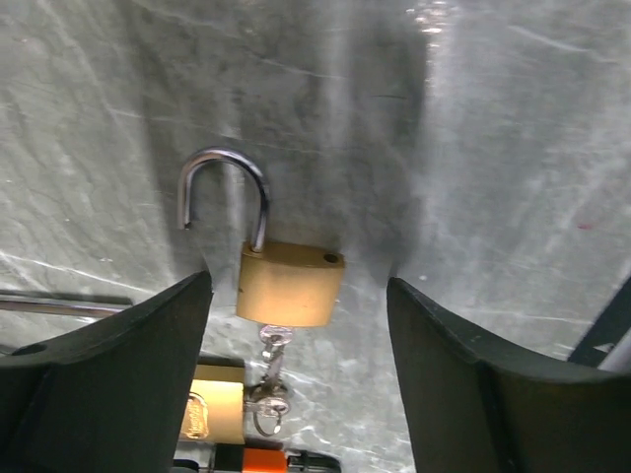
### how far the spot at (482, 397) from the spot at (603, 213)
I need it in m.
0.107 metres

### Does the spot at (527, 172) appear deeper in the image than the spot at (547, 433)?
Yep

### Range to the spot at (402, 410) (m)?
0.210 metres

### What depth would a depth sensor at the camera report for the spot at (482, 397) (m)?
0.064 metres

